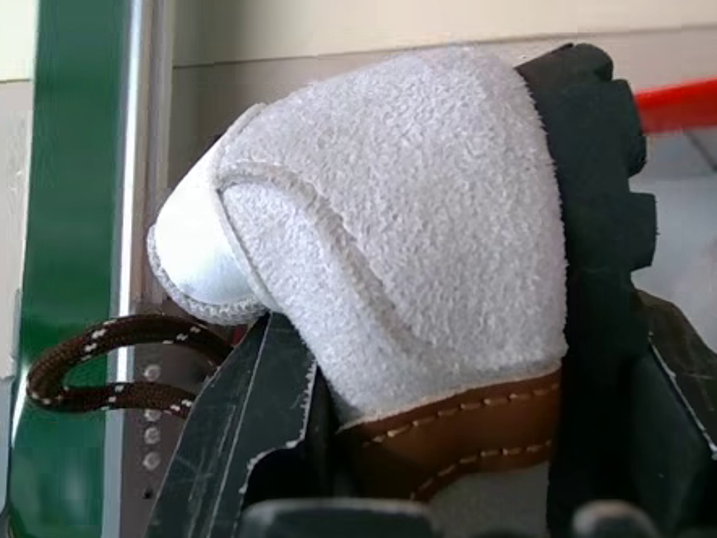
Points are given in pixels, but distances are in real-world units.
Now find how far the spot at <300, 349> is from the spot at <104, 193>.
roughly 262 millimetres

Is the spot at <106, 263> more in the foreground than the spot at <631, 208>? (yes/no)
no

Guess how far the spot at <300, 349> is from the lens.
I'd say 70 millimetres.

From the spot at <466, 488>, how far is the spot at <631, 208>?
Roughly 37 millimetres in a straight line.

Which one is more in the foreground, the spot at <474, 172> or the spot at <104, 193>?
The spot at <474, 172> is closest.

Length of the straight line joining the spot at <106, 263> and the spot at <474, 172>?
Approximately 264 millimetres.

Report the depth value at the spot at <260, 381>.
66 millimetres or so.

